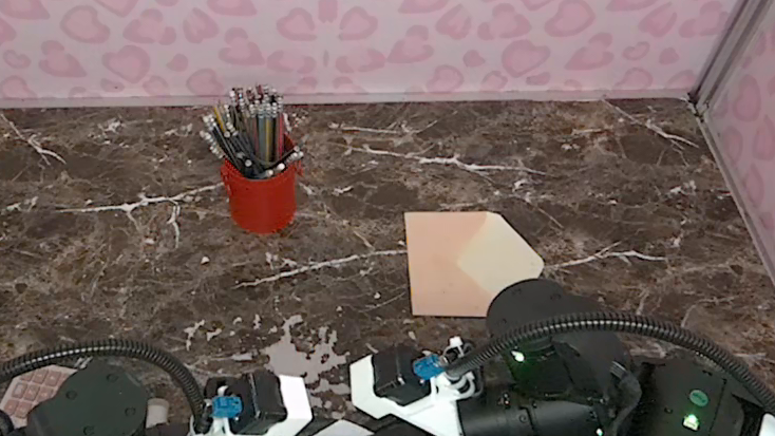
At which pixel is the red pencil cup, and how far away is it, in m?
(257, 212), 1.086 m
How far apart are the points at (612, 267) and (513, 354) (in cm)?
61.0
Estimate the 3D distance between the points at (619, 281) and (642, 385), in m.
0.534
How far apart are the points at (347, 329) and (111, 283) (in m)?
0.312
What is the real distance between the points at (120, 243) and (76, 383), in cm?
58.3
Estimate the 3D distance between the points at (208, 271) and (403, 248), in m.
0.262
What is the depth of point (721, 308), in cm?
99.8
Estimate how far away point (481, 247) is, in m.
1.062
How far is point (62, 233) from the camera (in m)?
1.080
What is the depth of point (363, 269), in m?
1.040
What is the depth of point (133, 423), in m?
0.480
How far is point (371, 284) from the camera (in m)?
1.022
